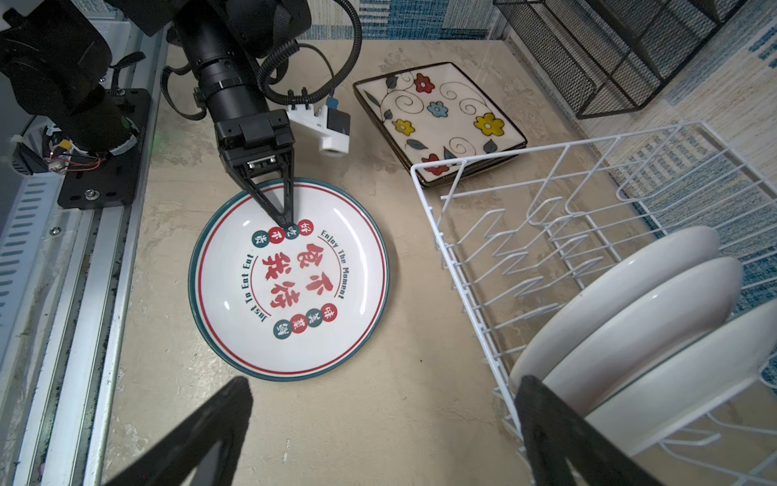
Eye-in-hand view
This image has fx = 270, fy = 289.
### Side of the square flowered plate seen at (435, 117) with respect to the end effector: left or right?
Should be right.

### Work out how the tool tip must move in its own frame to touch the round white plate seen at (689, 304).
Move 188 mm right, 21 mm down and 73 mm forward.

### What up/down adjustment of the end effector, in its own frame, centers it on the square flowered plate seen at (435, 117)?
57 mm up in the wrist view.

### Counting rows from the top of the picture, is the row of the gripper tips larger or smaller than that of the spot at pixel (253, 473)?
The row number is smaller for the gripper tips.

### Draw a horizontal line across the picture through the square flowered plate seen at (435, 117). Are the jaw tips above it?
No.

